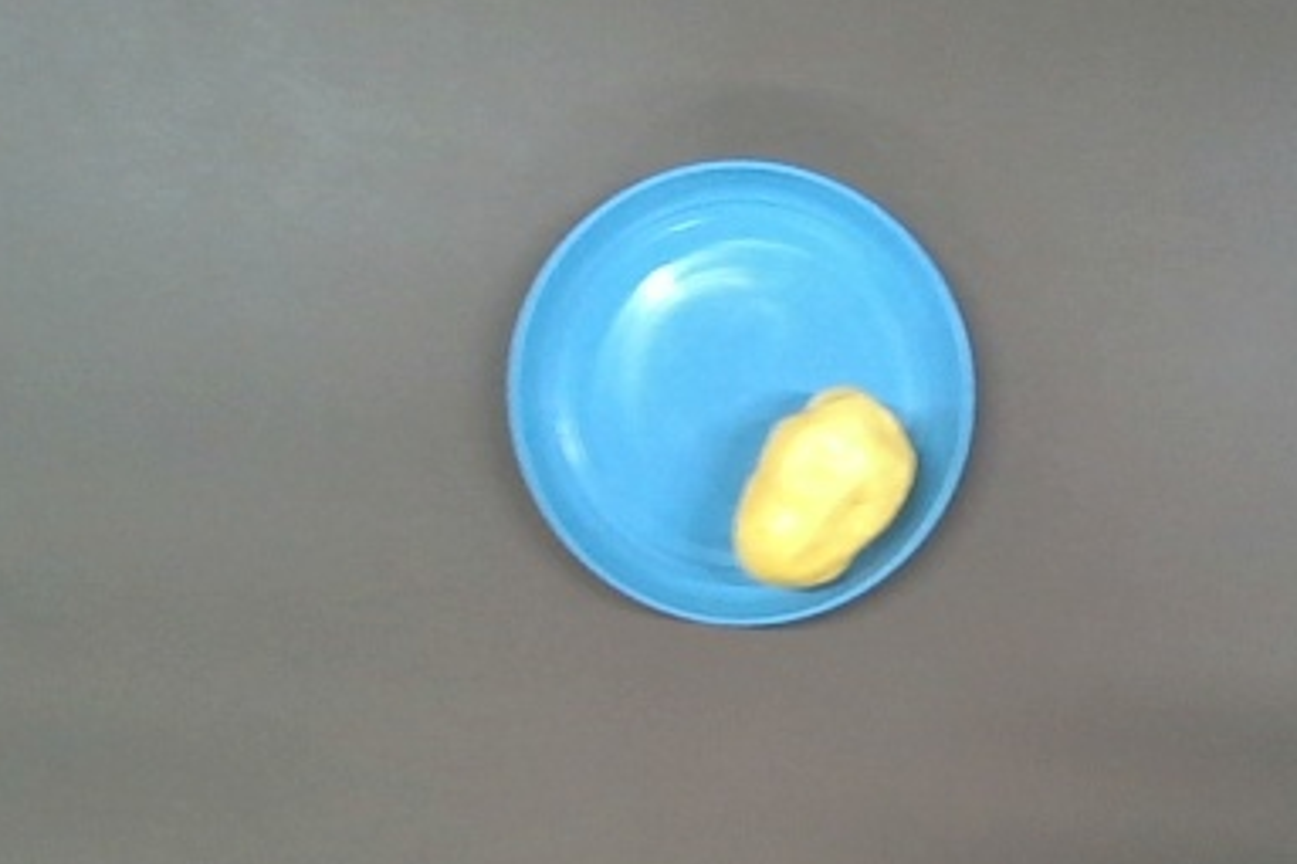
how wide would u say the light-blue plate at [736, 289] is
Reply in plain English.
The physical width of the light-blue plate at [736, 289] comes out to 20.0 centimeters.
